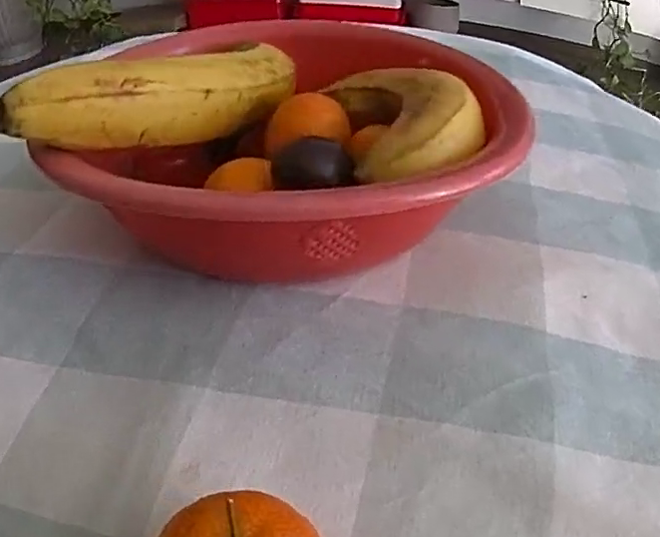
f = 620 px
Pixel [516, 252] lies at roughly 240 millimeters from the camera.
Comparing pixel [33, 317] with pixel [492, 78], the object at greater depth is pixel [492, 78].
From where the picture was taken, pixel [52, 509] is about 144 millimeters away.
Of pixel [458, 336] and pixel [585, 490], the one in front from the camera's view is pixel [585, 490].
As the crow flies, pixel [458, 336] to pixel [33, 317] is 151 millimeters.
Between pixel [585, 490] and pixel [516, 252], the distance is 109 millimeters.
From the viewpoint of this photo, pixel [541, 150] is 318 millimeters away.
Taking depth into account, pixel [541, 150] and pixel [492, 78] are 86 millimeters apart.
